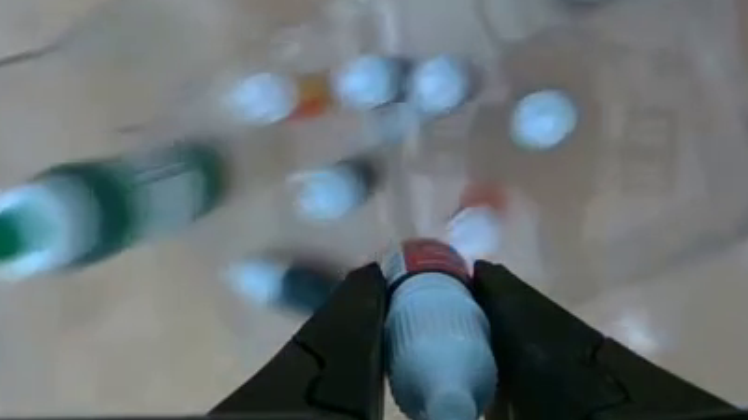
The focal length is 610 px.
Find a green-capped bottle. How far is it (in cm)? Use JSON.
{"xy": [92, 206], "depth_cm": 18.6}
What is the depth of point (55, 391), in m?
0.319
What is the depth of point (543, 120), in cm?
21.6
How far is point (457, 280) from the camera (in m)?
0.094
